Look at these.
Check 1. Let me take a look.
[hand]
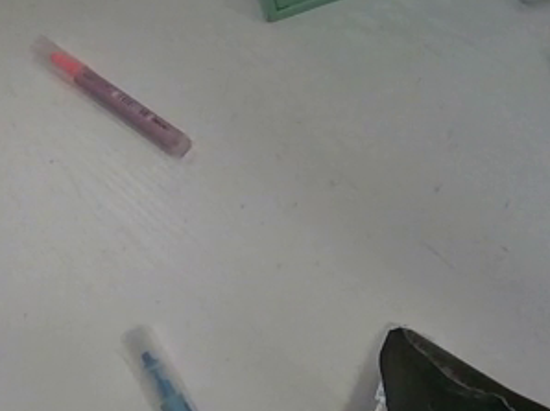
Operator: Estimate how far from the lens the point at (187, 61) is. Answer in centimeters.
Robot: It's roughly 39.6 cm from the lens.
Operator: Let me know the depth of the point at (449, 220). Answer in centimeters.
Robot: 33.1 cm.
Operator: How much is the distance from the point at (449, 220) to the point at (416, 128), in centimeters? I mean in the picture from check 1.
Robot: approx 5.1 cm
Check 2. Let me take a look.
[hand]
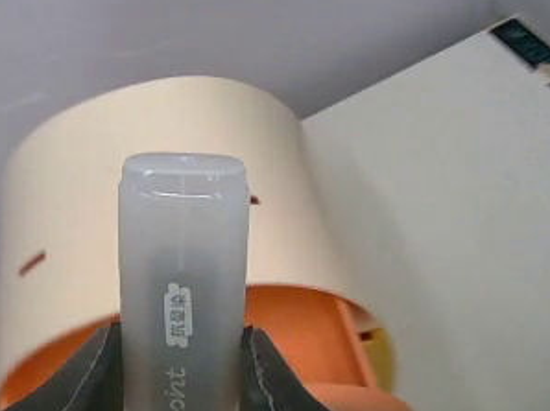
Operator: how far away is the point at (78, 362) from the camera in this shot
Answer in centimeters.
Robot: It's roughly 11.7 cm from the lens.
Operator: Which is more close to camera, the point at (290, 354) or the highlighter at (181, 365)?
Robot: I'd say the highlighter at (181, 365).
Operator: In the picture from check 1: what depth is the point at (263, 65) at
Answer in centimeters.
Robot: Roughly 38.7 cm.
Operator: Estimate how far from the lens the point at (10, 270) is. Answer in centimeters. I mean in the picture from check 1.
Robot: It's 35.6 cm away.
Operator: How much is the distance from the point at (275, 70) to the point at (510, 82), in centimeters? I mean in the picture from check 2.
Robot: Estimated: 22.3 cm.
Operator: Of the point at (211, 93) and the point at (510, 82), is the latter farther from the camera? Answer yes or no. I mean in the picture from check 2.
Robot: yes
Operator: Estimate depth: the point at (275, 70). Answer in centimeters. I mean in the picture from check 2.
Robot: Estimated at 72.8 cm.
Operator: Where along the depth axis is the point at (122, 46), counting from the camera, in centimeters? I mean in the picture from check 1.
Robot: Somewhere near 40.9 cm.
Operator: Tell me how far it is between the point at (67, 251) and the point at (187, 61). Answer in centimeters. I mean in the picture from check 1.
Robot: Around 12.2 cm, point to point.
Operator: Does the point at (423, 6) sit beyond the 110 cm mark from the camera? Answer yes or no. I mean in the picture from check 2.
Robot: no
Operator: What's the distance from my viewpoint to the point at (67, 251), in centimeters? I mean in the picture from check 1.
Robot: It's 35.5 cm away.
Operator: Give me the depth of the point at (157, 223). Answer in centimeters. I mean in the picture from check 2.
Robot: The camera is 12.6 cm from the point at (157, 223).
